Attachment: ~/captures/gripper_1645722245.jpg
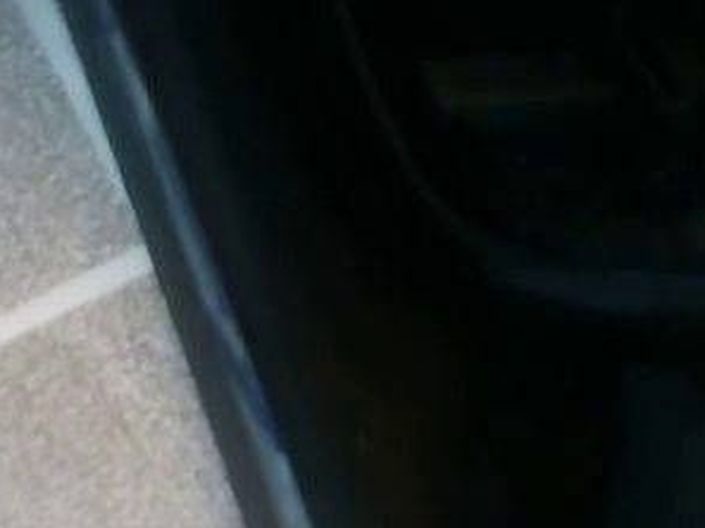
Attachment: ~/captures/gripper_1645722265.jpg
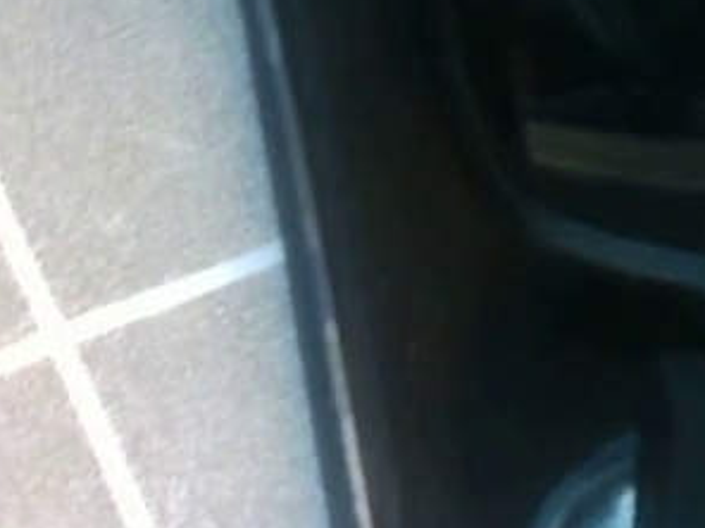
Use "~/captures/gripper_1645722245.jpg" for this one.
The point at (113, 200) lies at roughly 140 mm from the camera.
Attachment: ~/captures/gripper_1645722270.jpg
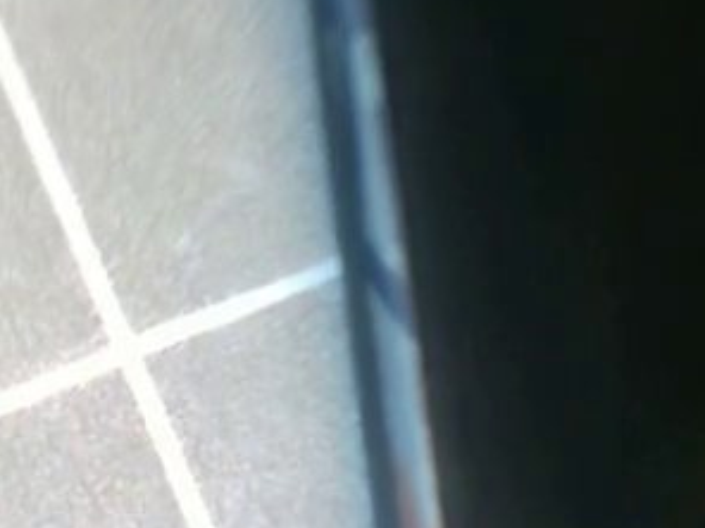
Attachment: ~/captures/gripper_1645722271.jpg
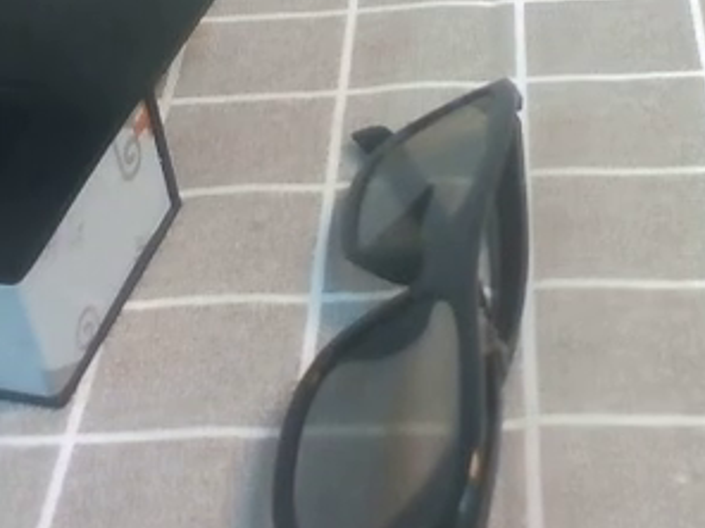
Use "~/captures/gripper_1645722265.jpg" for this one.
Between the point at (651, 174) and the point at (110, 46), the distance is 65 mm.
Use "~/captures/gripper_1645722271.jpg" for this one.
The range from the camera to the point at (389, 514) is 269 mm.
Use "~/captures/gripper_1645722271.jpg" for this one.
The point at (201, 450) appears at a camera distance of 299 mm.
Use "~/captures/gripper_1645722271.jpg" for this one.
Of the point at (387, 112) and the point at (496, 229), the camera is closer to the point at (496, 229).
